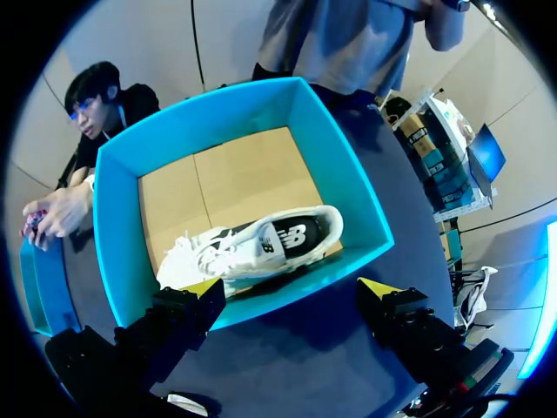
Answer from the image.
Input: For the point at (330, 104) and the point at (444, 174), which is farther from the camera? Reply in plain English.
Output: The point at (444, 174) sits farther back.
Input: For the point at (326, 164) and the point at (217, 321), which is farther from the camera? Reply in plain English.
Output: The point at (326, 164) sits farther back.
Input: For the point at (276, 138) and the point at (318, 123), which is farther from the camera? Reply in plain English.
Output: The point at (276, 138) sits farther back.
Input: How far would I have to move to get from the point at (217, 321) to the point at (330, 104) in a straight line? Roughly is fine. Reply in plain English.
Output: roughly 20 in
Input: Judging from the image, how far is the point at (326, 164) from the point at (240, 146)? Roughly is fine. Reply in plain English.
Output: 7 in
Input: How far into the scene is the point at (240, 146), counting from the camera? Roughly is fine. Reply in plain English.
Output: It's about 14 in away.
